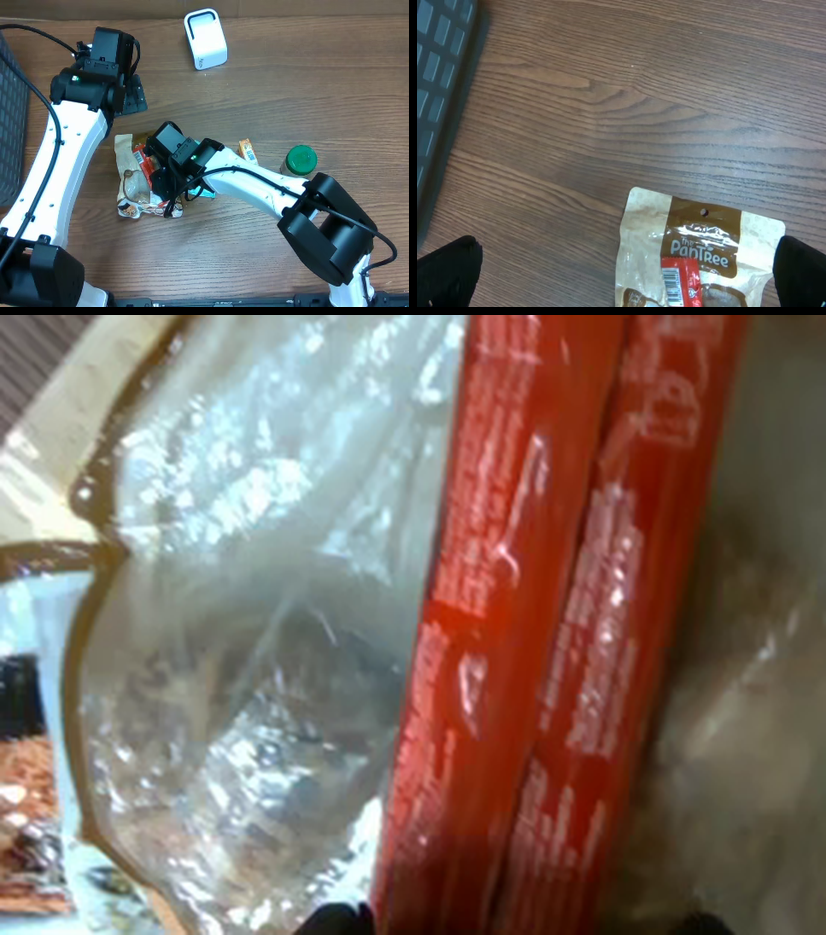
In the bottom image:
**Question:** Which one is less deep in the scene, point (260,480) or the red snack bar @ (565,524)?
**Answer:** red snack bar @ (565,524)

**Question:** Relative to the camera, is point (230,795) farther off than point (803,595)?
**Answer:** Yes.

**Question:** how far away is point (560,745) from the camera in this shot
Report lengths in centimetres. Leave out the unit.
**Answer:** 8.3

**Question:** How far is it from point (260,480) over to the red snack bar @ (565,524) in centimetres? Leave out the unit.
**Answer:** 5.5

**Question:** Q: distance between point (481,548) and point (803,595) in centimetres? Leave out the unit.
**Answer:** 4.0

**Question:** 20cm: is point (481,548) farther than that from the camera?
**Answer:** No.

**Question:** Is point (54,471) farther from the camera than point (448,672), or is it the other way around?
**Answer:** point (54,471)

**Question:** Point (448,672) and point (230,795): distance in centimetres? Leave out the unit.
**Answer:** 4.9

